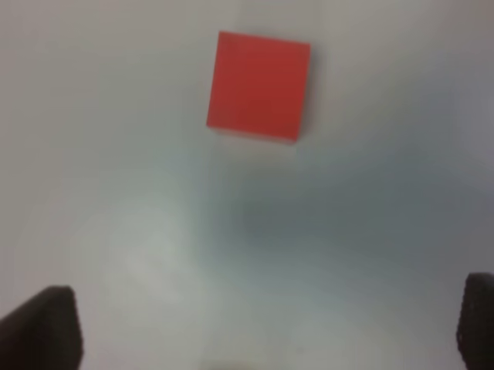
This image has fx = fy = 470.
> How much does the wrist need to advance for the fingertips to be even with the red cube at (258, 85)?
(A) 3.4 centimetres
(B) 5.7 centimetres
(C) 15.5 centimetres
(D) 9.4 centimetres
(D) 9.4 centimetres
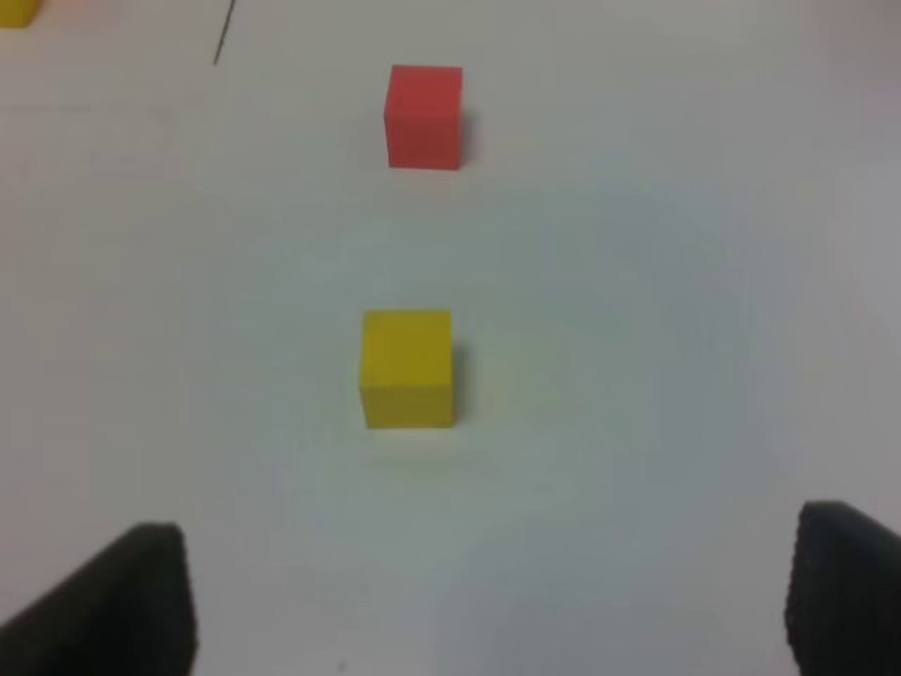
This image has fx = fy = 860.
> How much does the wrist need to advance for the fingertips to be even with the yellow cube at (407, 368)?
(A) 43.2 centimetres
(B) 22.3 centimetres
(B) 22.3 centimetres
